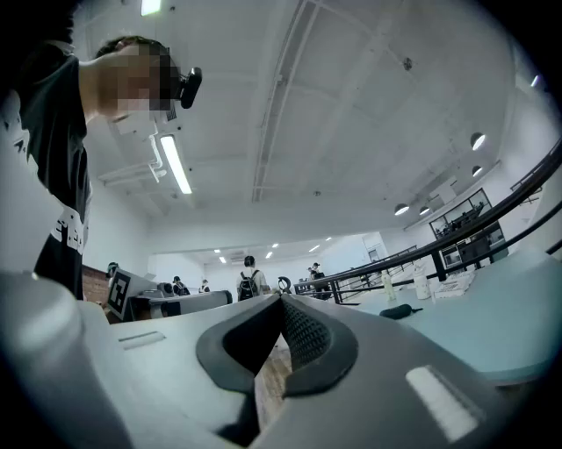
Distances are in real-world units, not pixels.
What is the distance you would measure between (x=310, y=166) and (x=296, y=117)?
4.301 ft

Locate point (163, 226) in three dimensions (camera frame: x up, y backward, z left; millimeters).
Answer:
(65, -3028, 3313)

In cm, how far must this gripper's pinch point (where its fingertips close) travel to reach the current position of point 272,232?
361.6

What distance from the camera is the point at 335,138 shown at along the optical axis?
249.9cm

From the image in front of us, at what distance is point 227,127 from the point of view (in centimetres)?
187.7

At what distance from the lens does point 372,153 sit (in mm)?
2901

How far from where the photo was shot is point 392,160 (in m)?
3.144

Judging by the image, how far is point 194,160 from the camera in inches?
88.63

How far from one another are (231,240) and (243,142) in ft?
7.771

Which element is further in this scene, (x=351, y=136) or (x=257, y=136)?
(x=351, y=136)

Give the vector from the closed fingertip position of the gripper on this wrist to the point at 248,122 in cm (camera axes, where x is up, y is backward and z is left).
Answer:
(188.5, -177.2, 55.9)

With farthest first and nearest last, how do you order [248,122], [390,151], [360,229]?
[360,229] → [390,151] → [248,122]

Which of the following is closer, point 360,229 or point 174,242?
point 174,242

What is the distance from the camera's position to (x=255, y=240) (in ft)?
11.626

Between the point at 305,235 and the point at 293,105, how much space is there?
321.3 centimetres

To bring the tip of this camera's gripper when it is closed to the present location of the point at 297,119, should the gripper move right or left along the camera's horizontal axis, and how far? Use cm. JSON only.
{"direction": "right", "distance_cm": 30.7}

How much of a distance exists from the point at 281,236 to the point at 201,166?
266.6 cm

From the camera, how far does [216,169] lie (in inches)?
103.37

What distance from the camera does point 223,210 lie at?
3563 millimetres

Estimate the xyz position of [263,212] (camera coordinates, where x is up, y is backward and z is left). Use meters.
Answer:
(0.473, -3.816, 0.501)

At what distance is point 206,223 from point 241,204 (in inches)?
43.89

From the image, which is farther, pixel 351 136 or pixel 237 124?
pixel 351 136

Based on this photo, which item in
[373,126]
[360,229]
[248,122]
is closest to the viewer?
[248,122]

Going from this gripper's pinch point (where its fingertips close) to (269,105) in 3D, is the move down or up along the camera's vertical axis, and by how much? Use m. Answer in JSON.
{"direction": "up", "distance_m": 1.941}

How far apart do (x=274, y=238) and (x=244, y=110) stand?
301.4cm

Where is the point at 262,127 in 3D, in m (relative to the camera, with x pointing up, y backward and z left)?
(1.744, -1.940, 0.326)

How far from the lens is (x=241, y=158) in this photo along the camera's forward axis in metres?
2.524
